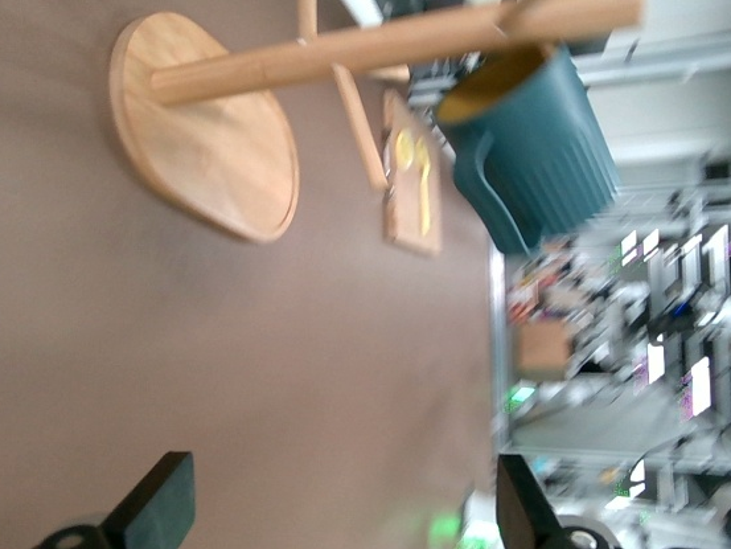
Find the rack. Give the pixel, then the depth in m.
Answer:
(206, 132), 0.373 m

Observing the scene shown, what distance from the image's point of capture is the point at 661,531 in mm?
1187

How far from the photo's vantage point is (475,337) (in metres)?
1.668

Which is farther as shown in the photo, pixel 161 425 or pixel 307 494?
pixel 307 494

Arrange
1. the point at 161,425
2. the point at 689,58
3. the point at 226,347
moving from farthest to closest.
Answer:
the point at 689,58, the point at 226,347, the point at 161,425

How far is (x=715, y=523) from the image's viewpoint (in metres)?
1.191

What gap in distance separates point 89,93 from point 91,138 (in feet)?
0.083

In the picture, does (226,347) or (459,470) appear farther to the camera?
(459,470)

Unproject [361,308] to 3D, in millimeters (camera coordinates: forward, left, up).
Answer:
(687, 5, -46)

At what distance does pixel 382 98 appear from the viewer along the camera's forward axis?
80.5cm

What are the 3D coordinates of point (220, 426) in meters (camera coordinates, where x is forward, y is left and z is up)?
(0.391, 0.110, -0.115)

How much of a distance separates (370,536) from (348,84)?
614mm

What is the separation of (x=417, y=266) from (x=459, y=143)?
2.311 feet

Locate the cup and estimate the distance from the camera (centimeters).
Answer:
[532,146], 26.6 centimeters

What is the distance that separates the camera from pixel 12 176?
24.7 centimetres

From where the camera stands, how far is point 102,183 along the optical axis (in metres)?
0.297

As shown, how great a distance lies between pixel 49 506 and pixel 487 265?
185.8cm

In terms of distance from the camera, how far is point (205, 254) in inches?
15.05

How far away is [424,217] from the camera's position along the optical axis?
96.8 cm
